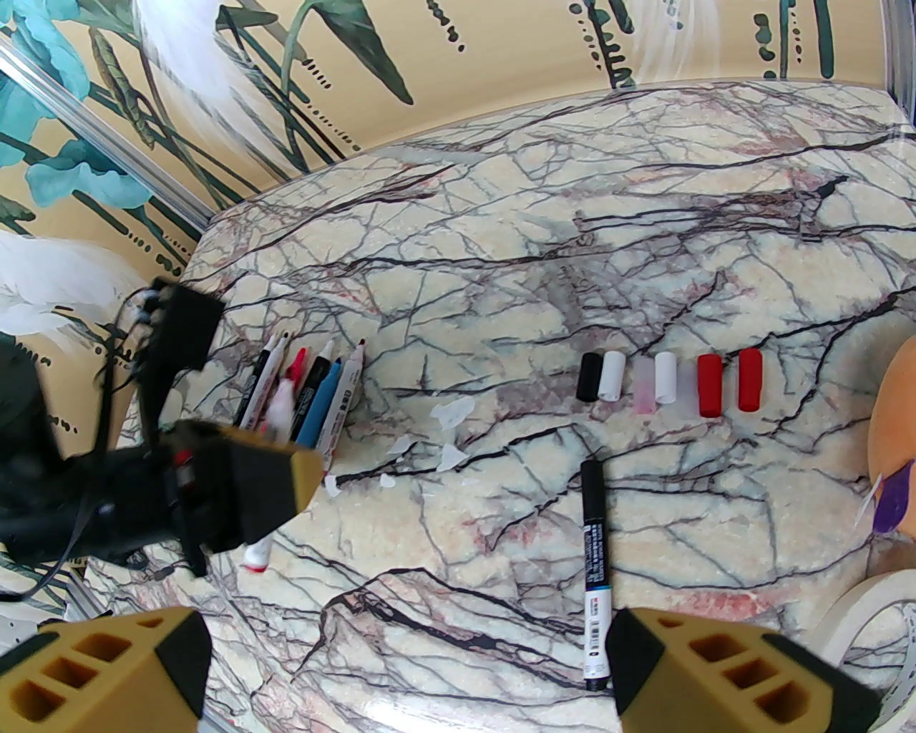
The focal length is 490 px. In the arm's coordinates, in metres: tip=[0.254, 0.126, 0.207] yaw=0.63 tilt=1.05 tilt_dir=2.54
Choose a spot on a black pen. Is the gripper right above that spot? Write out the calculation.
Black pen: at (319, 370)
Where the gripper would land: (592, 593)
Gap right in the picture ~ -0.224 m
Gap up in the picture ~ 0.212 m
Picture right, in the arm's axes = (cos(yaw), sin(yaw)) = (cos(0.63), sin(0.63)) = (0.808, 0.589)
Picture up, in the arm's axes = (-sin(yaw), cos(yaw)) = (-0.589, 0.808)
Move = gap right * picture right + gap up * picture up = -0.224 * (0.808, 0.589) + 0.212 * (-0.589, 0.808) = (-0.306, 0.039) m
Goal = tip + move = (0.254, 0.126) + (-0.306, 0.039) = (-0.052, 0.165) m
Length of the move = sqrt((-0.306)**2 + 0.039**2) = 0.308 m
Lined up (within 0.02 m)? 0.308 >= 0.02, so no
